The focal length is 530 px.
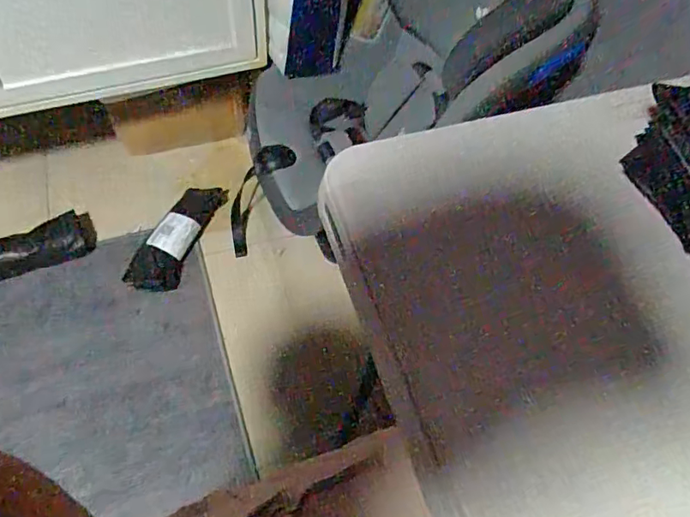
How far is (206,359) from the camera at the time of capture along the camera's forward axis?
3.560 feet

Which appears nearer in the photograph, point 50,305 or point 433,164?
point 433,164

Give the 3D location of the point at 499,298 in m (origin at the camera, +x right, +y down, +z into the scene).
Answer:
(0.150, 0.039, 0.539)

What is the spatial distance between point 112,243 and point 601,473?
1.063m

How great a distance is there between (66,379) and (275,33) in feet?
2.723

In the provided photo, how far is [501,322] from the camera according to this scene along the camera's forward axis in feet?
1.797

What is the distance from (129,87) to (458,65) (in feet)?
2.185

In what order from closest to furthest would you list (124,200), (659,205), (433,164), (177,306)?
(659,205) < (433,164) < (177,306) < (124,200)

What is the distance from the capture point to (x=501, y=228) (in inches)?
20.47

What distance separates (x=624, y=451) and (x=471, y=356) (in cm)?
15.6

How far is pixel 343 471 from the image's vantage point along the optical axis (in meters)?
0.498

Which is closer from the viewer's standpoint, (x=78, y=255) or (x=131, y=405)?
(x=131, y=405)

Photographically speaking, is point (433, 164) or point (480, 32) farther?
point (480, 32)

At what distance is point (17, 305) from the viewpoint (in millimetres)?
1136

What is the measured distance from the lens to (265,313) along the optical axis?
132.6 centimetres

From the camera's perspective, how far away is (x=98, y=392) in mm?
1043

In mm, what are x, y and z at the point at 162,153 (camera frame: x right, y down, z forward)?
(-476, -274, 1358)

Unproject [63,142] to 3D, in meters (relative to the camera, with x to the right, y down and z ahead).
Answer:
(-0.701, -0.290, 1.281)

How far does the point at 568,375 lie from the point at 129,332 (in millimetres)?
895

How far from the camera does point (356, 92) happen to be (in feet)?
4.107

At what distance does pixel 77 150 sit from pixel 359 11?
765 mm

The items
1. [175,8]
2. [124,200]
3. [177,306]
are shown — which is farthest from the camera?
[124,200]

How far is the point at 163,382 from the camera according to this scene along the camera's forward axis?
3.502 feet
